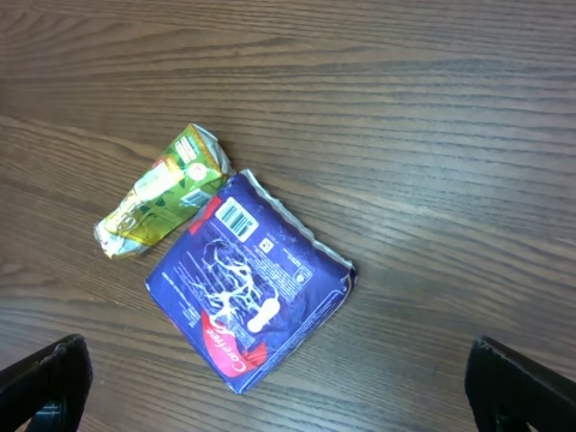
The lateral correction needed for the barcode at column 233, row 215 is to the left.
The approach depth from the fingertips to the barcode at column 233, row 215 is about 7.6 inches.
Measured along the approach axis, the fingertips are short of the purple packet at column 249, row 282 by 6.5 inches.
The purple packet at column 249, row 282 lies to the gripper's left.
